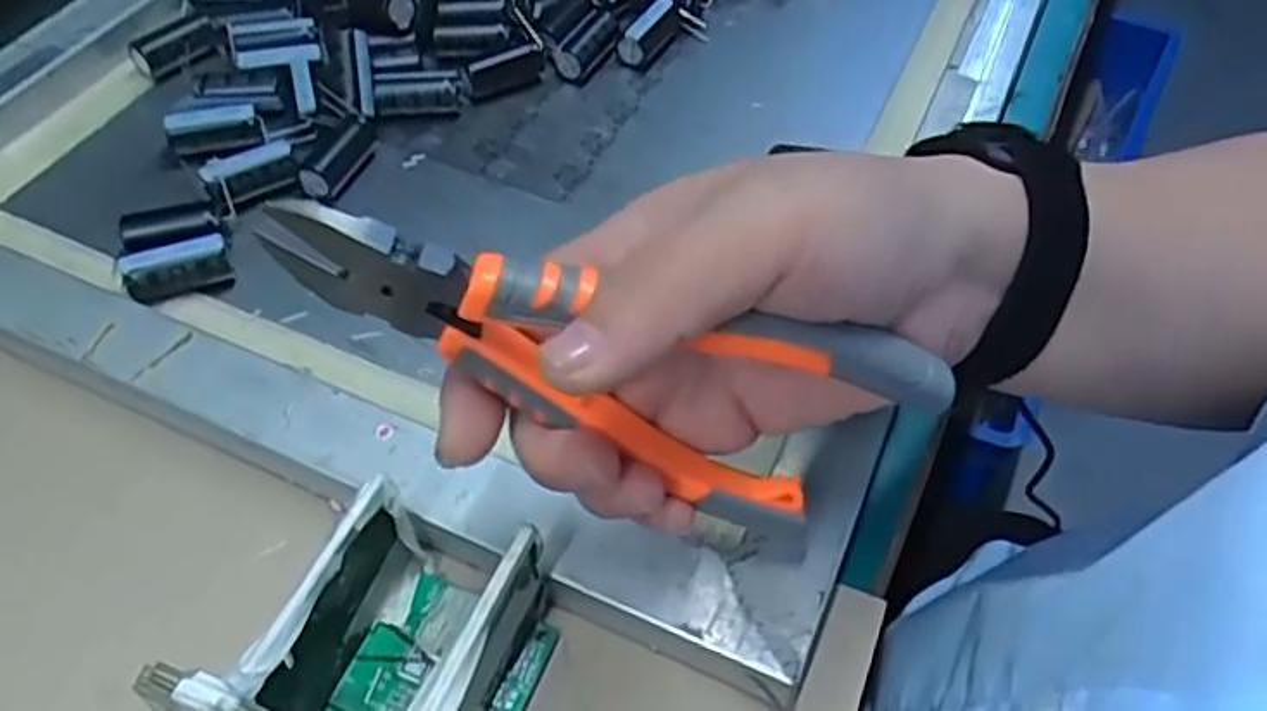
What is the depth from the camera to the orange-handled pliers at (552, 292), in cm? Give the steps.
Opposite edges: (256, 235), (953, 394)
True span across the line of sight ≈ 16.7 cm
Span in the image = √((953 − 256)² + (394 − 235)²) = 715 px
Focal length ≈ 960 px
Depth = focal length × true span / span in the image = 960 × 16.7 / 715 = 22.4 cm
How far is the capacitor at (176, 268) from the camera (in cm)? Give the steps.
Opposite edges: (120, 283), (228, 255)
True span across the line of sight ≈ 4.2 cm
Span in the image = √((228 − 120)² + (283 − 255)²) = 112 px
Depth = focal length × true span / span in the image = 960 × 4.2 / 112 = 36.0 cm
